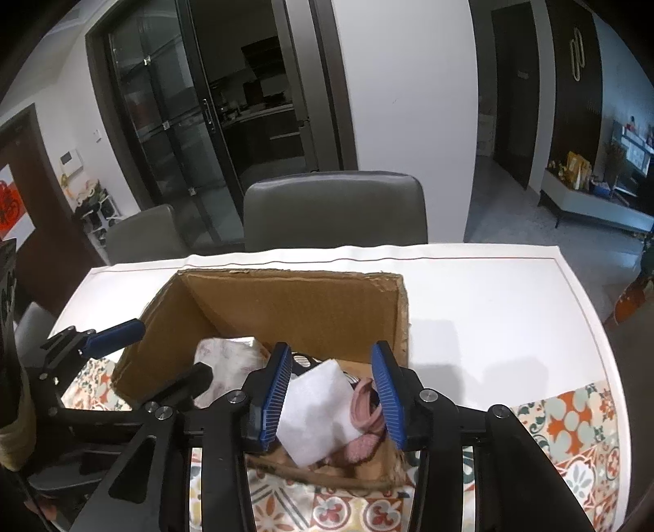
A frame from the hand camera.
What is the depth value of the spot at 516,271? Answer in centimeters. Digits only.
34.1
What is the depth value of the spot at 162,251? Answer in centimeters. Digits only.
55.6
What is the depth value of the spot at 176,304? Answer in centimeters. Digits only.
23.2
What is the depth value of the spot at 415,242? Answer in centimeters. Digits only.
42.8
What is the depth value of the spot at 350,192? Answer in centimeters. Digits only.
43.3
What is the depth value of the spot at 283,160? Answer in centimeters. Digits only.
292.7
